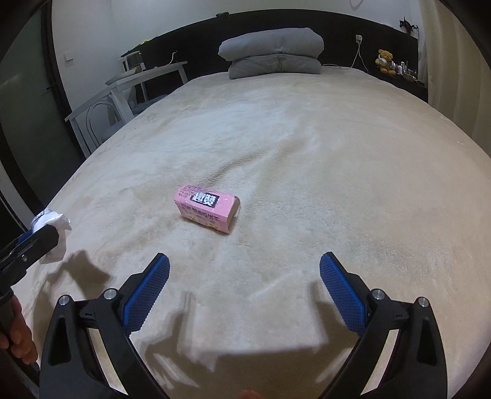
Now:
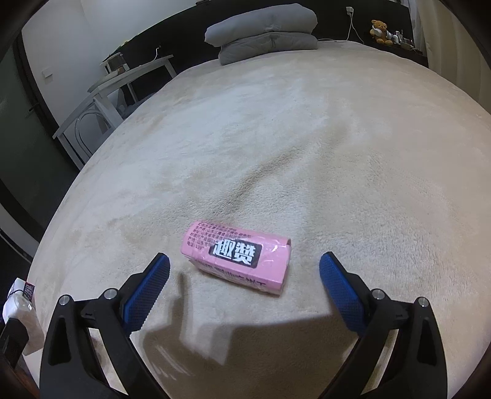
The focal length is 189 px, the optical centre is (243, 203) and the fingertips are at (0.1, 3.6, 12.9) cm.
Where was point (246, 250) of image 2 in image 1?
[211, 198]
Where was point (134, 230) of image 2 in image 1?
[143, 191]
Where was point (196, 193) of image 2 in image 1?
[189, 172]
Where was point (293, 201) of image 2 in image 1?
[248, 181]
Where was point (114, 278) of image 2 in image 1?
[122, 222]
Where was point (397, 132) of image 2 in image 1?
[347, 147]
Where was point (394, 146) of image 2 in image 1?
[338, 155]
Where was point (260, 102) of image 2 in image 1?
[249, 119]
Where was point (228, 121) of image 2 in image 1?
[222, 130]
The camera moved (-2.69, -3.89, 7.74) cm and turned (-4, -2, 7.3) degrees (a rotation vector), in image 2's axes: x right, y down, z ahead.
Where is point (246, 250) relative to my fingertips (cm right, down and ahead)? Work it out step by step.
Match in image 1: (211, 198)
Lens distortion: small
Without the rotation = (211, 198) rotated by (4, 2, -7.3) degrees = (216, 189)
Parallax in y = 189 - 250 = -61 px
Pixels from centre = 189 - 203 = -14 px
Depth = (focal length * move down - pixels from centre * move ahead) / parallax = (189 * (-3.89) - (-14) * 7.74) / (-61) = (-735.21 - (-108.36)) / (-61) = -626.85 / (-61) = 10.3 cm
Right of the camera = (x - centre x) * depth / focal length = (246 - 243) * 10.3 / 189 = 0.2 cm
Down from the camera = (y - centre y) * depth / focal length = (250 - 203) * 10.3 / 189 = 2.6 cm
Offset = (right, down, depth) - fingertips = (0.2, 2.6, 10.3) - (0.1, 3.6, 12.9) = (0.1, -1.0, -2.6) cm
Between the fingers? maybe
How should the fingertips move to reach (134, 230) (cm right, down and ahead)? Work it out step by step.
Match in image 1: (143, 191)
Lens distortion: too large to triangulate
Depth ≈ 15.8 cm
Right of the camera ≈ -10.3 cm
Down from the camera ≈ 2.5 cm
Offset = (right, down, depth) - fingertips = (-10.3, 2.5, 15.8) - (0.1, 3.6, 12.9) = (-10.4, -1.1, 2.9) cm
Between the fingers? no
